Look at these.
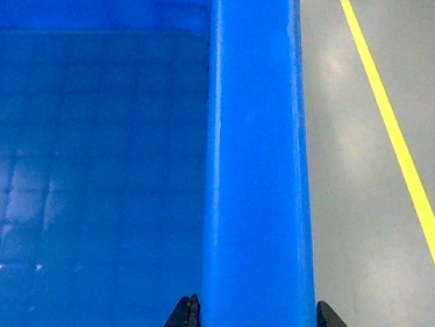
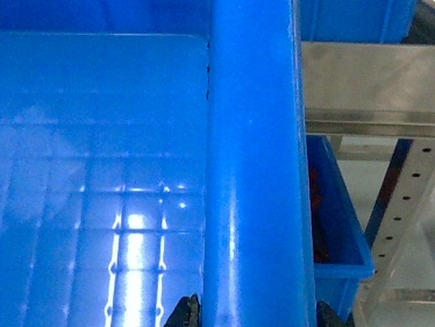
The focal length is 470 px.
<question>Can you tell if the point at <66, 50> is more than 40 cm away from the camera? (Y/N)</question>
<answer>N</answer>
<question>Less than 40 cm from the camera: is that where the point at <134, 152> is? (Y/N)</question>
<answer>Y</answer>
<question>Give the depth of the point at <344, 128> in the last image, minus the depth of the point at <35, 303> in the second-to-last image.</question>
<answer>33.0 cm</answer>
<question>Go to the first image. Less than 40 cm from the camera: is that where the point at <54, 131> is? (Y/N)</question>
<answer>Y</answer>
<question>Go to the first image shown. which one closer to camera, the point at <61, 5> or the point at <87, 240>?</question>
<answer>The point at <87, 240></answer>
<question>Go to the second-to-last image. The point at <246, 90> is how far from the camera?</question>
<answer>8.8 cm</answer>
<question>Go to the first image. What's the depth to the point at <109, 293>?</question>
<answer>21.9 cm</answer>
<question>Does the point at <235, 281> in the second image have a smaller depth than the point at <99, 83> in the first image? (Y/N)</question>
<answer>Y</answer>
